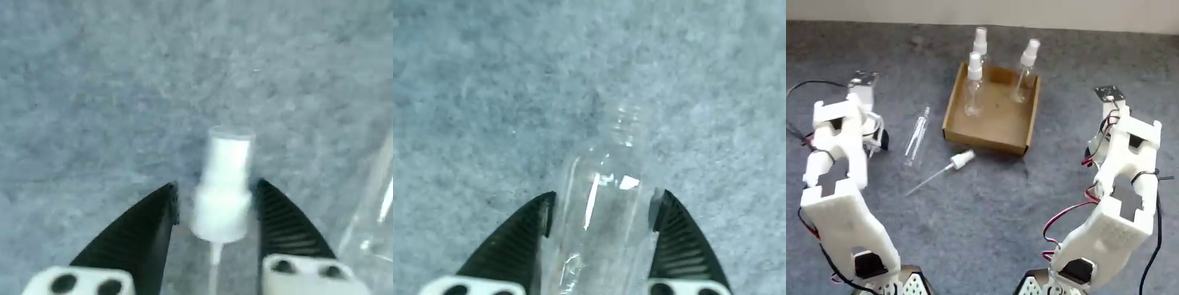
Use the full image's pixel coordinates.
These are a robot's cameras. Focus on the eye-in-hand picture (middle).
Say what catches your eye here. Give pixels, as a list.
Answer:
- uncapped clear bottle (601,172)

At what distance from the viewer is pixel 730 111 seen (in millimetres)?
123

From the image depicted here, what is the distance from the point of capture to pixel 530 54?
0.113 meters

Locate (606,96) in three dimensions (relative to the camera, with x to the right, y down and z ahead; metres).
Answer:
(0.004, -0.022, 0.119)

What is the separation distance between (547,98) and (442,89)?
0.044 m

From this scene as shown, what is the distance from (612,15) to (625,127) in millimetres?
46

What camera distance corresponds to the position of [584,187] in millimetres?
128

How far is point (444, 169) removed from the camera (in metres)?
0.129

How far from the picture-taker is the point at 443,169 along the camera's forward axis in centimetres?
12.9

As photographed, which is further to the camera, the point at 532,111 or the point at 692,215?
the point at 692,215

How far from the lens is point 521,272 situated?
83 mm

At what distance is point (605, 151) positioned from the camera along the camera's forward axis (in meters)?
0.124

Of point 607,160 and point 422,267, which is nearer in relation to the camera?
point 607,160

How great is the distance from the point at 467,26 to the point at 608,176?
0.277 ft

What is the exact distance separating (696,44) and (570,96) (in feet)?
0.183

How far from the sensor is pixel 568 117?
4.79 inches

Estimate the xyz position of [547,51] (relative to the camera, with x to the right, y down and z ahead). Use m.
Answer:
(-0.020, -0.039, 0.113)

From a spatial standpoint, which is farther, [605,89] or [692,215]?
[692,215]
